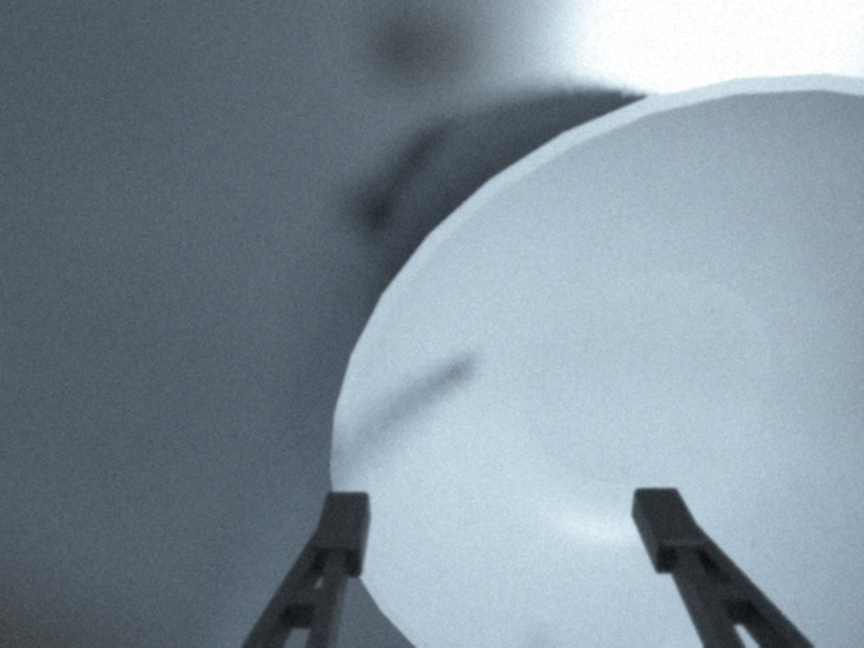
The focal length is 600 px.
Need to align with the spot at pixel 220,624: what's my horizontal and vertical correction in millimetres? Reply in plain English.
=> Move 100 millimetres left and 127 millimetres down to align with the spot at pixel 220,624.
How far does the hand need to go straight ahead to be even with the bowl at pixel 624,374 in millimetres? Reply in plain English.
=> Looks like 76 millimetres.
Which way, and how far, should the hand shift sideways to be centered on the bowl in millimetres? Reply in plain English.
=> Around 47 millimetres right.
If the jaws kept going straight ahead, would they pass within 50 millimetres of the spot at pixel 758,319?
=> nope
I need to line up with the spot at pixel 502,493. How far sideways in millimetres? Reply in plain English.
=> About 10 millimetres right.
